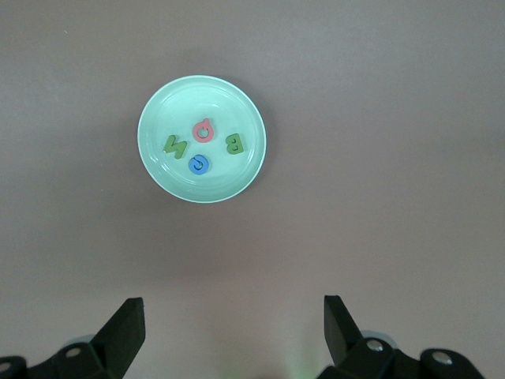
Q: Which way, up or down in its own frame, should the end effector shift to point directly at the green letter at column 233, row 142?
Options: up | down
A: up
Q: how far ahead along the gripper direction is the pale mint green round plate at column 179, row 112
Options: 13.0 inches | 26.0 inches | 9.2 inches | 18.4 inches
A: 13.0 inches
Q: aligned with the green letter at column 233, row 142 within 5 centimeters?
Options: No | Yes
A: No
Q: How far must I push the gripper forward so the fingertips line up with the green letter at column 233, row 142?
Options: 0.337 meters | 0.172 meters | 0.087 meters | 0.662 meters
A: 0.337 meters
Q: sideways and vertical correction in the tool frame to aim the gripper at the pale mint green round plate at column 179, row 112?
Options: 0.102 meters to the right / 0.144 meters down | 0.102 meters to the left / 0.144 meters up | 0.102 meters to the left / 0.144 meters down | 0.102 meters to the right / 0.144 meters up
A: 0.102 meters to the left / 0.144 meters up
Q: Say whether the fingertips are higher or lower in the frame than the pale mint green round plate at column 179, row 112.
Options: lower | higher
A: lower
